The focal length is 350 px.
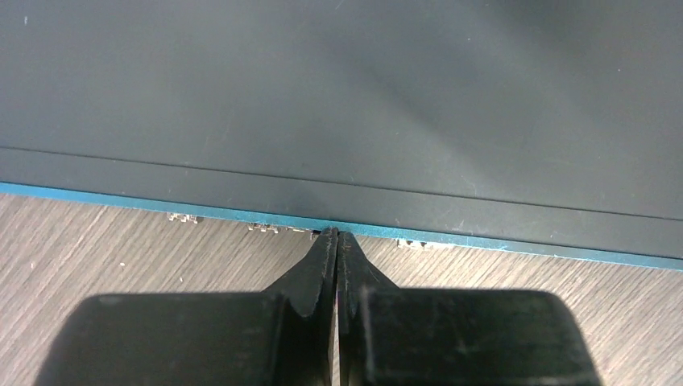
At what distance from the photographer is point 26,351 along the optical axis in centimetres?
20.0

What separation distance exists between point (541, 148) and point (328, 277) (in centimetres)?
10.6

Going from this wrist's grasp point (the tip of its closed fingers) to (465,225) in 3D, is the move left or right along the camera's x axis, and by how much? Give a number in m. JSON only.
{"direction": "right", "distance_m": 0.054}

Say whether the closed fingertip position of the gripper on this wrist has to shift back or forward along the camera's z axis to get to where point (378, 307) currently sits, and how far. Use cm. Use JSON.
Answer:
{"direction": "back", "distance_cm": 11.6}

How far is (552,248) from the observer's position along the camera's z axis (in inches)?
5.61

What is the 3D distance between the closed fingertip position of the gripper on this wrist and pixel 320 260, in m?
0.046

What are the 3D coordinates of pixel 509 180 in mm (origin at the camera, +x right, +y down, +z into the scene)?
(69, -6, 142)

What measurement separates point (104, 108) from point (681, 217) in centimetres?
24.5

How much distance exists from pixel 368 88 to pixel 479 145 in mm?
51

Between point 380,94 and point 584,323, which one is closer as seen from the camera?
point 380,94

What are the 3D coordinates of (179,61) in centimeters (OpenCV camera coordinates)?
(-6.9, -5.7, 14.6)

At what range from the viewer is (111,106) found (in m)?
0.150

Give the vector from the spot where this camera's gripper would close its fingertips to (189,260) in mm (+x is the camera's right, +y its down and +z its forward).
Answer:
(-82, 18, 43)

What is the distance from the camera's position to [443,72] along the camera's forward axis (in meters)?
0.140

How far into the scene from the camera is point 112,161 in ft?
0.493

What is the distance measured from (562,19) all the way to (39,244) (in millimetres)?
284

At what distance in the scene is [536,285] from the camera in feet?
0.601

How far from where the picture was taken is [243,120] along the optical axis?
0.145 m

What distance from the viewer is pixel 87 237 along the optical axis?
195 mm

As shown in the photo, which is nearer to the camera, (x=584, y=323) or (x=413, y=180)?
(x=413, y=180)

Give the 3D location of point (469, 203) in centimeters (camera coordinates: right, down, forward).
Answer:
(5.3, 0.4, 14.4)

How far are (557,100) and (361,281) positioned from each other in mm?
114

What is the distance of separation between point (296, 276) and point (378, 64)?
9.4cm

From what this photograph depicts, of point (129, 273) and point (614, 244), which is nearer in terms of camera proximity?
point (614, 244)

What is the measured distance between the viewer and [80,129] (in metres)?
0.151
